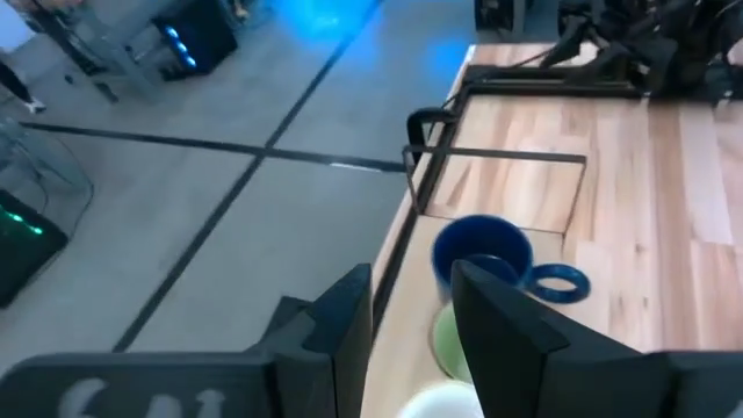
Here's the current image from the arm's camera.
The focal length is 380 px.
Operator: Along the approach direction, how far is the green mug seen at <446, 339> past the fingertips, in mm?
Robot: 188
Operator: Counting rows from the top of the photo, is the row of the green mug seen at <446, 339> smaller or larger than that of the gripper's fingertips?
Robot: larger
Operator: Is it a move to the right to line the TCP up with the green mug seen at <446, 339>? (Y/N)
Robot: Y
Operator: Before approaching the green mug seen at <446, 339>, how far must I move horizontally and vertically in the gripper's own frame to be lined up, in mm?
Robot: 54 right, 171 down
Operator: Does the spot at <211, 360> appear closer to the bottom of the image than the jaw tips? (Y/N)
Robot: Y
